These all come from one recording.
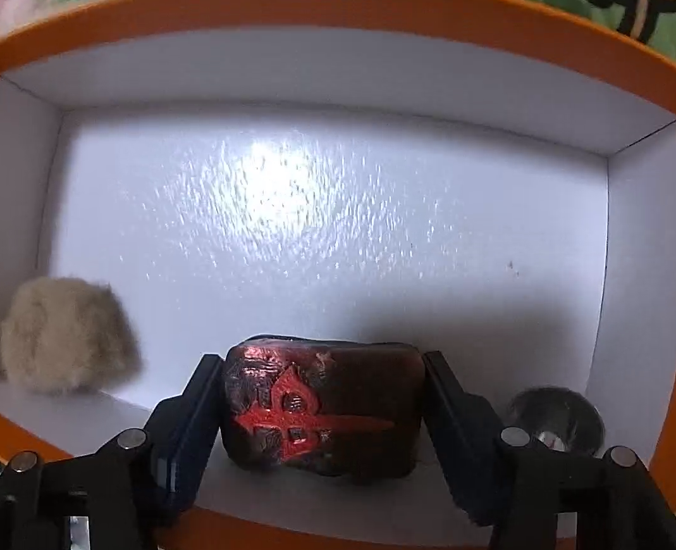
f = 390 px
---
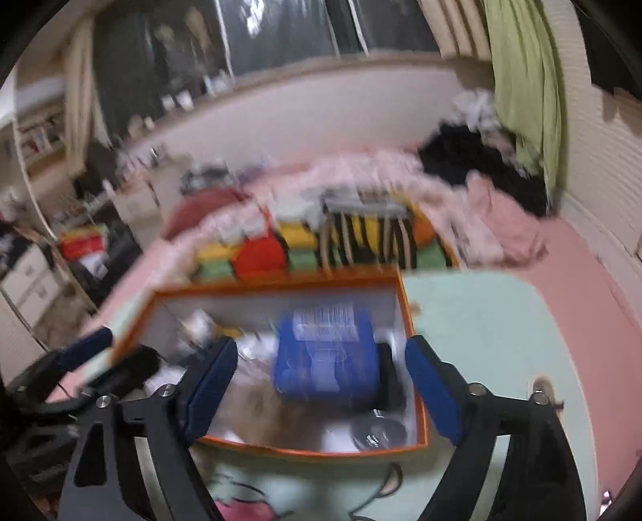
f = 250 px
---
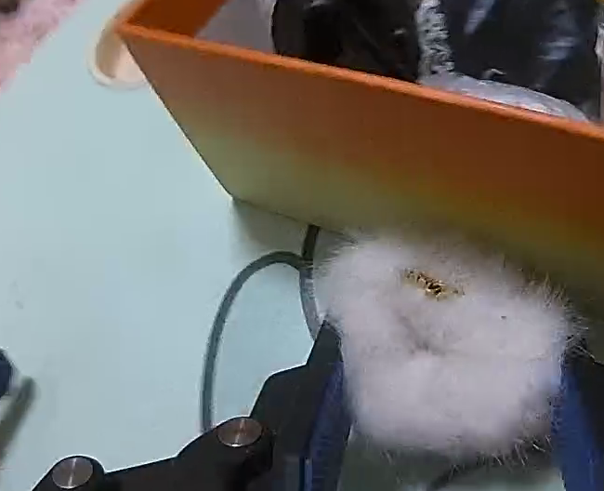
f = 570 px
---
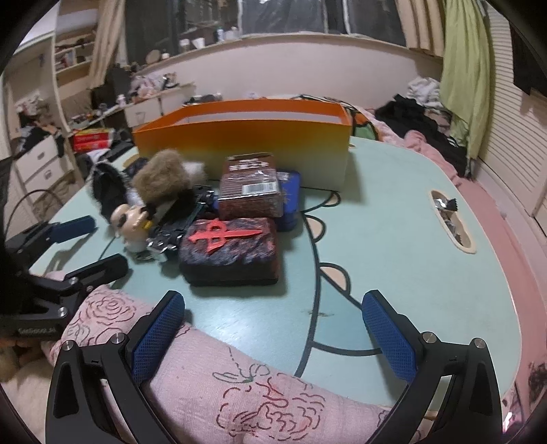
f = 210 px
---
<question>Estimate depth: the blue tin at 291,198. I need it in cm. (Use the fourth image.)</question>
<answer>Depth: 15.5 cm.</answer>
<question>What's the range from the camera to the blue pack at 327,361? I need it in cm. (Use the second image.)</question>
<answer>Somewhere near 14.2 cm.</answer>
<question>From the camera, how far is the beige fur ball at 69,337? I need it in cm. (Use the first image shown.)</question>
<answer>Its depth is about 11.8 cm.</answer>
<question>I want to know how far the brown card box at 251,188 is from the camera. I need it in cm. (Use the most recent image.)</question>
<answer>Looks like 13.5 cm.</answer>
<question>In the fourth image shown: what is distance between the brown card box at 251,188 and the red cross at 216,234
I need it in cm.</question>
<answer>It comes to 3.7 cm.</answer>
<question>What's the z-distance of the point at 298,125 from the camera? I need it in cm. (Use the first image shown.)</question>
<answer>Looks like 12.9 cm.</answer>
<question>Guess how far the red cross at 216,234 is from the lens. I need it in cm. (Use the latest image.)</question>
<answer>Its depth is about 12.3 cm.</answer>
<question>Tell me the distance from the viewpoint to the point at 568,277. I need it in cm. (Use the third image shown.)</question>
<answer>Looks like 10.7 cm.</answer>
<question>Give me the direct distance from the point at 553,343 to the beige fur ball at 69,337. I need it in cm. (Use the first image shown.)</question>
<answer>17.4 cm</answer>
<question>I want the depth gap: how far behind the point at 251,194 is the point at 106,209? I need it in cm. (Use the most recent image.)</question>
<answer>The gap is 2.2 cm.</answer>
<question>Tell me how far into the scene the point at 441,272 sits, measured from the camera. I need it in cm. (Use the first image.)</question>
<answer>12.4 cm.</answer>
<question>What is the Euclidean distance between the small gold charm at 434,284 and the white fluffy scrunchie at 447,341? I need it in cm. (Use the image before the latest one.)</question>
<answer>Around 1.2 cm.</answer>
